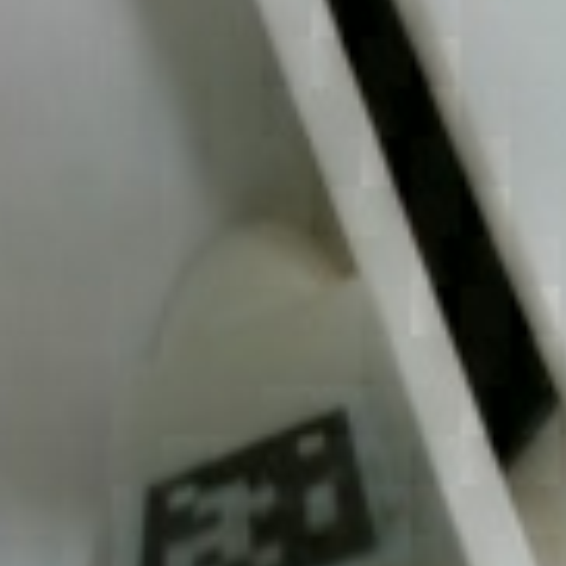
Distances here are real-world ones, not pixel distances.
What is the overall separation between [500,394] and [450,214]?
1.6 cm

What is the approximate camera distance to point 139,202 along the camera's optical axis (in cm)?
13.9

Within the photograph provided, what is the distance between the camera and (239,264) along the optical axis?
0.440 feet

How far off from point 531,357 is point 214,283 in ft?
0.14

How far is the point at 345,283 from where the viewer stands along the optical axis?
125 mm

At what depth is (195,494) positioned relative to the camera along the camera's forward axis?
0.10 meters

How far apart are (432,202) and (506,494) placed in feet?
0.08

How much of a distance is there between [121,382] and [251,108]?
2.9 cm

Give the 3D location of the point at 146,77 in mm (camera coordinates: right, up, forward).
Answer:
(-19, 16, 137)

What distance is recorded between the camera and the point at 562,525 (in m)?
0.12

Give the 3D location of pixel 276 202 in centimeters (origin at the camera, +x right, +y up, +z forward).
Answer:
(-0.1, 0.6, 14.0)

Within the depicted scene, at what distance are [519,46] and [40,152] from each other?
0.214 feet

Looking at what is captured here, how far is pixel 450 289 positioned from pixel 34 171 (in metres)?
0.06

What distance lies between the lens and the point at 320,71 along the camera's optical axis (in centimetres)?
10.8

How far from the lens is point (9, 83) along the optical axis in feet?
0.45

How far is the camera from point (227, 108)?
0.14m

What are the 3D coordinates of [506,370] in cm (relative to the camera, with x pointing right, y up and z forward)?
(3.0, -0.7, 13.6)

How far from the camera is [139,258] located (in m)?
0.14
